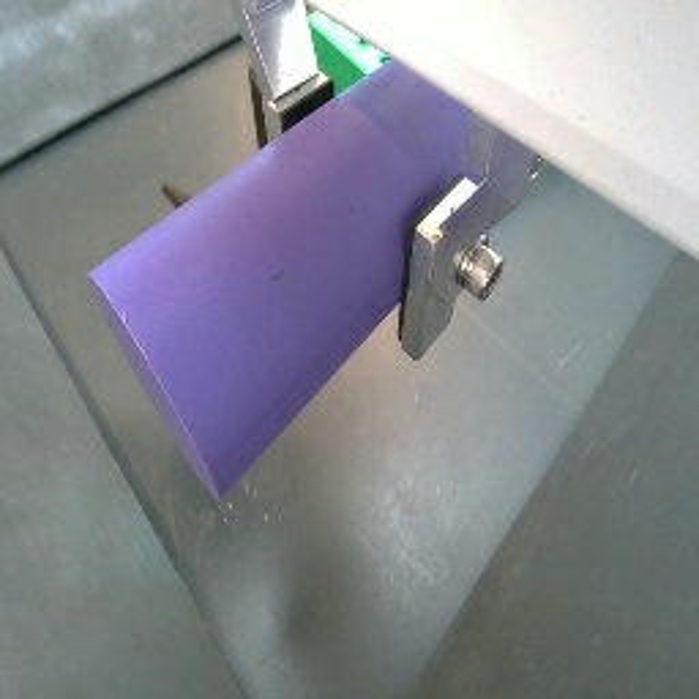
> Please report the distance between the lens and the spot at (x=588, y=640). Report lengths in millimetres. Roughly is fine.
184
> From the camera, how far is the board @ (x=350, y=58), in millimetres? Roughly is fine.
417
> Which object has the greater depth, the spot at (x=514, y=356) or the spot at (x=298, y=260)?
spot at (x=514, y=356)
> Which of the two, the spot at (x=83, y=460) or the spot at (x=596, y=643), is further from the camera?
spot at (x=83, y=460)
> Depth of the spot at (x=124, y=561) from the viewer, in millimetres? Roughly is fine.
230
